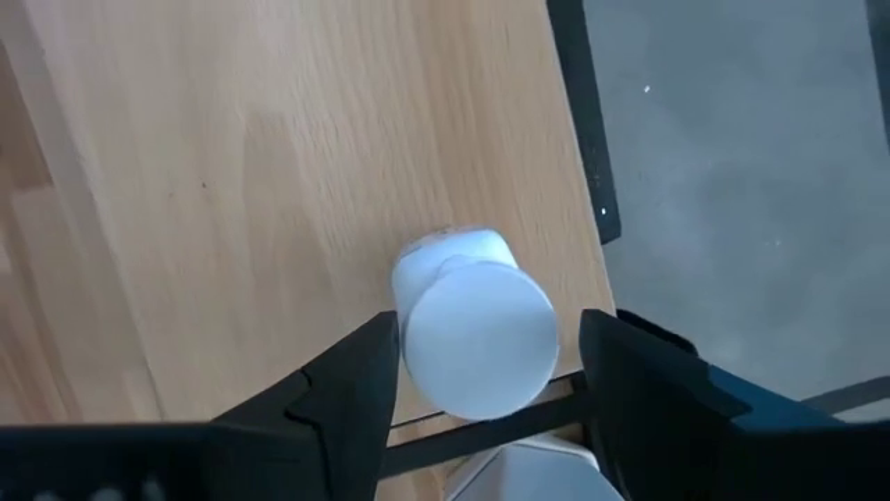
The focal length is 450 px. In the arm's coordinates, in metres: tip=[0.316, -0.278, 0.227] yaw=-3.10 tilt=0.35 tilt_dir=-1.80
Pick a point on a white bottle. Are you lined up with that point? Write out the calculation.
White bottle: at (473, 327)
Spot straight below the gripper: (497, 326)
Error right in the image: about -0.007 m
Error up in the image: about 0.000 m
Image right, in the arm's axes = (cos(yaw), sin(yaw)) = (cos(-3.10), sin(-3.10)) = (-0.999, -0.042)
Image up, in the arm's axes = (-sin(yaw), cos(yaw)) = (0.042, -0.999)
Move = error right * image right + error up * image up = -0.007 * (-0.999, -0.042) + 0.000 * (0.042, -0.999) = (0.007, 0.000) m
Goal = tip + move = (0.316, -0.278) + (0.007, 0.000) = (0.323, -0.278) m
Length of the move = sqrt(0.007^2 + 0.000^2) = 0.007 m
Lined up (within 0.02 m)? 0.007 < 0.02, so yes
